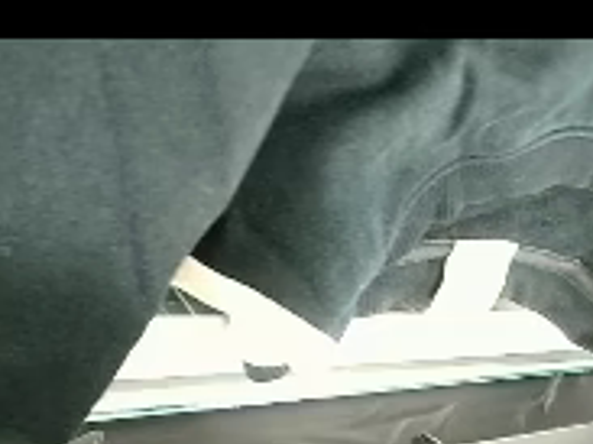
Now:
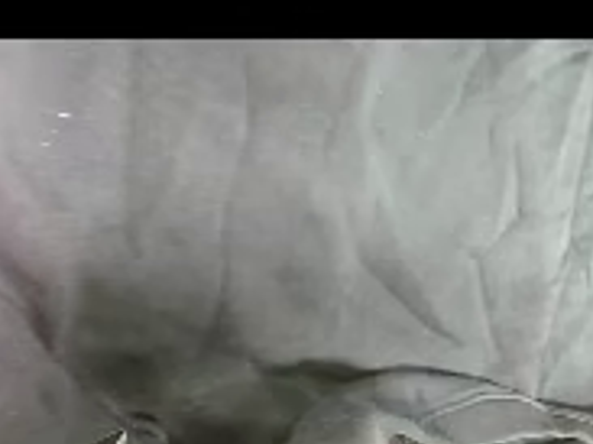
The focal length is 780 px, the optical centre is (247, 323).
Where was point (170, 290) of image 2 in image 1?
out of view
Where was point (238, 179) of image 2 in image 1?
out of view
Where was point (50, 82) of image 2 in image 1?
out of view
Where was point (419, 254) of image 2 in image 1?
out of view
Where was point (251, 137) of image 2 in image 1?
out of view
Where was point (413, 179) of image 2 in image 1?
out of view
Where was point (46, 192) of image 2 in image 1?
out of view
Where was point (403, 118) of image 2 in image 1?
out of view
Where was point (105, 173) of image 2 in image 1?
out of view
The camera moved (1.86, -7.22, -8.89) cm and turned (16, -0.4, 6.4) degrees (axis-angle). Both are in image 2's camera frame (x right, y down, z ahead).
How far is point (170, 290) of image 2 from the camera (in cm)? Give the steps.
Same point in image 1: out of view, so can't triangulate
Depth by eye ≈ 26.7 cm
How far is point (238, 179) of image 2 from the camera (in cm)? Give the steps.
Same point in image 1: out of view, so can't triangulate
Depth by eye ≈ 26.8 cm
